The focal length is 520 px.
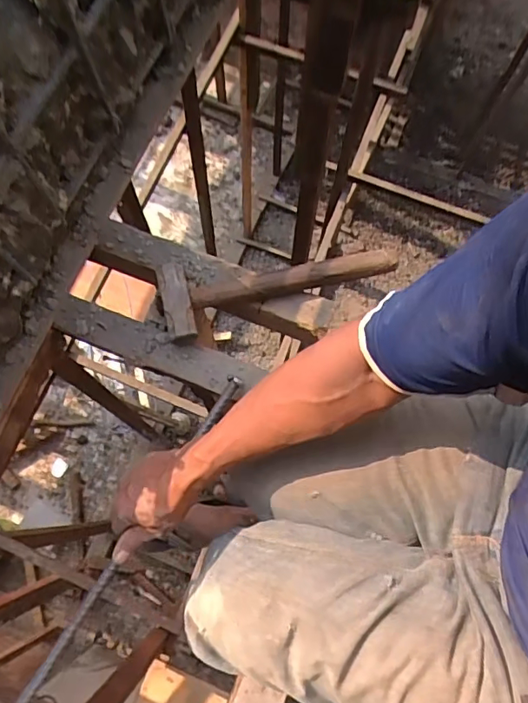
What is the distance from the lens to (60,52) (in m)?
0.55

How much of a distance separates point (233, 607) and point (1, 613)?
2.31m

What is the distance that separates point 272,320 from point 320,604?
0.35 m

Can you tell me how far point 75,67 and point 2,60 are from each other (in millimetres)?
89

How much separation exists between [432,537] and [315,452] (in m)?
0.14

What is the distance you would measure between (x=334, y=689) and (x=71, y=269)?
0.56 m

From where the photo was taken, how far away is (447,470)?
511 mm

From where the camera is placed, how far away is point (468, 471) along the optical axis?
0.50 metres

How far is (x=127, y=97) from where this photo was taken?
69.0 cm

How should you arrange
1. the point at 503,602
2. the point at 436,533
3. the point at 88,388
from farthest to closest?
the point at 88,388 → the point at 436,533 → the point at 503,602

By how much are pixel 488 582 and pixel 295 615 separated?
0.589 ft

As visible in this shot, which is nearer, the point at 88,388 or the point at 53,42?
the point at 53,42

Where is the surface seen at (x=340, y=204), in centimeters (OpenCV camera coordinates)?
(30.8, -59.1, 207.7)

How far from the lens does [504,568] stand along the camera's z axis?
17.91 inches

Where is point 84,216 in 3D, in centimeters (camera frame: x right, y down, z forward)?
(-23.9, -18.0, 69.0)

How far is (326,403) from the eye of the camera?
1.509ft

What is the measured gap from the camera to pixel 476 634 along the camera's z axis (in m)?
0.45

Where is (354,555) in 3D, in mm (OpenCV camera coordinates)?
(91, 205, 521)

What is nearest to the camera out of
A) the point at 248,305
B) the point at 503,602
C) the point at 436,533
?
the point at 503,602

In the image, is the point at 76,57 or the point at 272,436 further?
the point at 76,57

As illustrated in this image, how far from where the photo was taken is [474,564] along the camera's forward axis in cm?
47.7

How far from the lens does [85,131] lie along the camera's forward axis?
661mm

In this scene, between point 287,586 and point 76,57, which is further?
point 76,57
